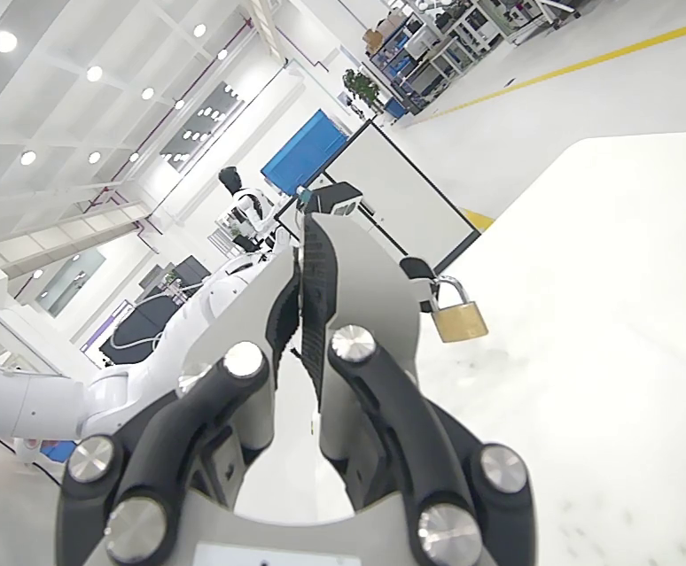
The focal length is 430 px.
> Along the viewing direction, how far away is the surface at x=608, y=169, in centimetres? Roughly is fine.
Approximately 51 centimetres.
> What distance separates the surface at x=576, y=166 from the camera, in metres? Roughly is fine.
The depth is 0.57 metres.
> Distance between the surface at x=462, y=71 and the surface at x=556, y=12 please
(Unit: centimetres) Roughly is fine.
Roughly 154 centimetres in a straight line.
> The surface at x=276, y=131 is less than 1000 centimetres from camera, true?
Yes
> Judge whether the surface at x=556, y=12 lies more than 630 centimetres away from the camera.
No
